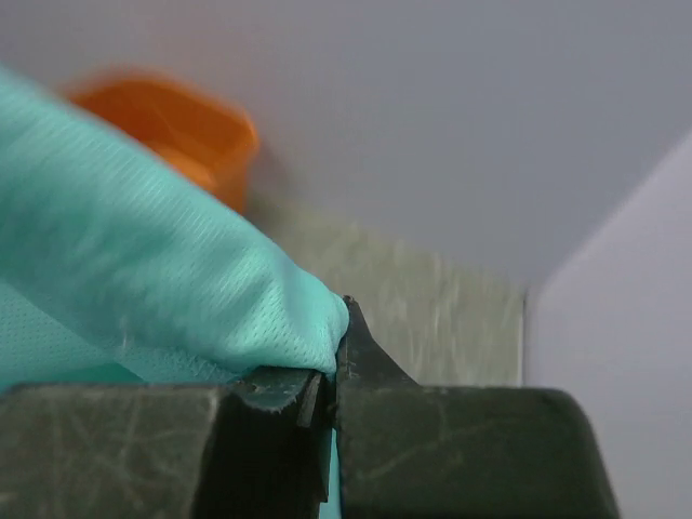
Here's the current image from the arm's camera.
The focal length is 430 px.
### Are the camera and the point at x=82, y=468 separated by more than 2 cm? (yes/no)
yes

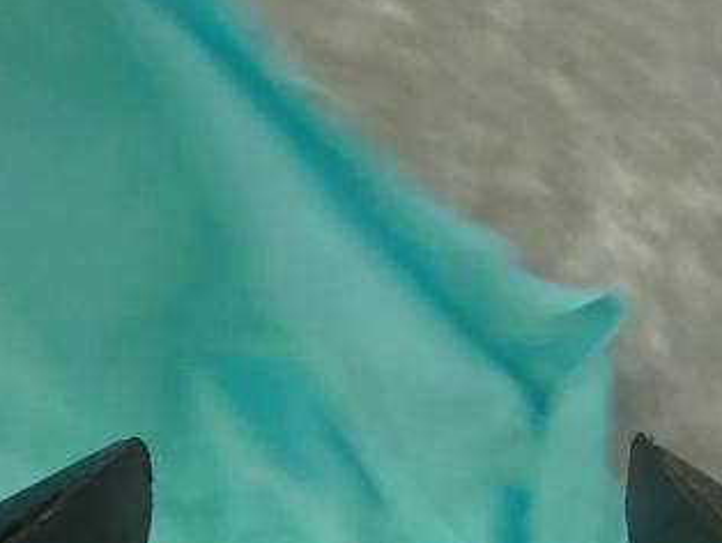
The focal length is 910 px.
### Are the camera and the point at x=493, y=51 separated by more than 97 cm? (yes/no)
no

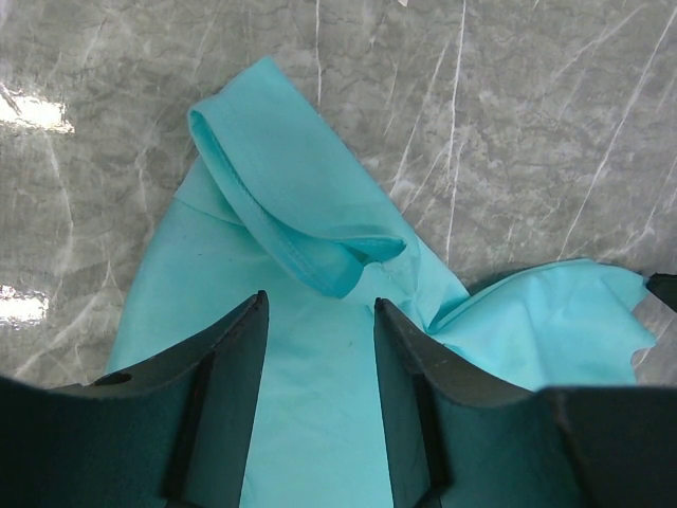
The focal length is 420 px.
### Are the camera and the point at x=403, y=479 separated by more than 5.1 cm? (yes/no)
yes

